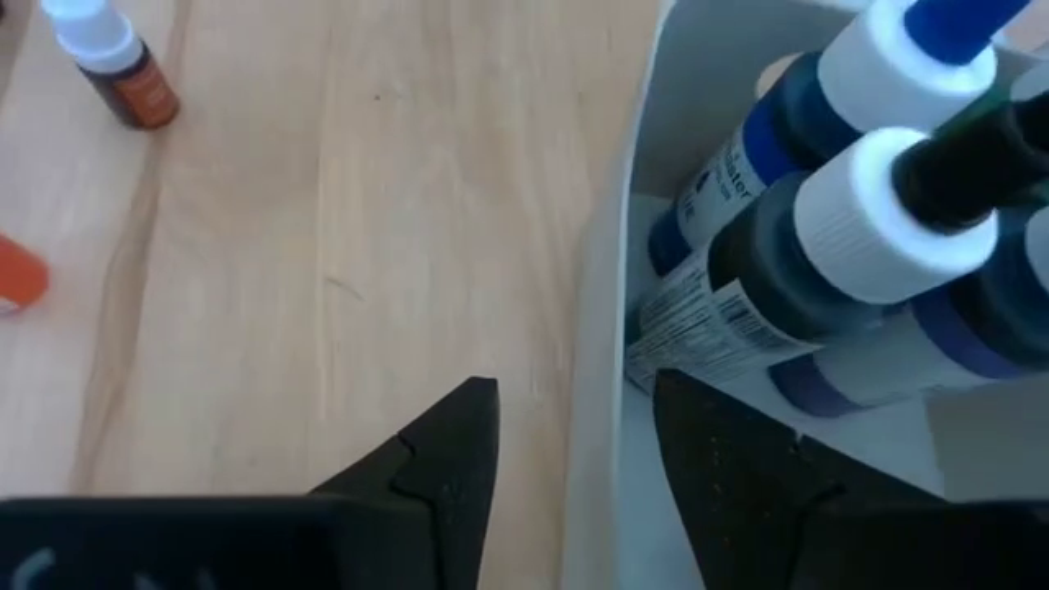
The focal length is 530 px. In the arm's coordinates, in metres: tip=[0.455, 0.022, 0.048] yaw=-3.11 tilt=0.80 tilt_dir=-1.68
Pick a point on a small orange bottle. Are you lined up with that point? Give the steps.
Small orange bottle: at (23, 269)
Going straight down, the gripper lands at: (536, 434)
Gap right in the picture ≈ -0.139 m
Gap up in the picture ≈ 0.034 m
Picture right, in the arm's axes = (cos(yaw), sin(yaw)) = (cos(-3.11), sin(-3.11)) = (-1.000, -0.032)
Picture up, in the arm's axes = (-sin(yaw), cos(yaw)) = (0.032, -1.000)
Move = gap right · picture right + gap up · picture up = -0.139 · (-1.000, -0.032) + 0.034 · (0.032, -1.000) = (0.140, -0.030) m
Target = tip + move = (0.455, 0.022) + (0.140, -0.030) = (0.595, -0.008) m
Distance to move = √(0.140² + (-0.030)²) = 0.143 m
Lined up (within 0.02 m)? 0.143 ≥ 0.02, so no
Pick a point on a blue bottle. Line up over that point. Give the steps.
Blue bottle: at (905, 68)
Going straight down, the gripper lands at: (536, 434)
Gap right in the picture ≈ 0.053 m
Gap up in the picture ≈ 0.050 m
Picture right, in the arm's axes = (cos(yaw), sin(yaw)) = (cos(-3.11), sin(-3.11)) = (-1.000, -0.032)
Picture up, in the arm's axes = (-sin(yaw), cos(yaw)) = (0.032, -1.000)
Move = gap right · picture right + gap up · picture up = 0.053 · (-1.000, -0.032) + 0.050 · (0.032, -1.000) = (-0.051, -0.052) m
Target = tip + move = (0.455, 0.022) + (-0.051, -0.052) = (0.404, -0.030) m
Distance to move = √((-0.051)² + (-0.052)²) = 0.073 m
Lined up to begin with (within 0.02 m)? 0.073 ≥ 0.02, so no
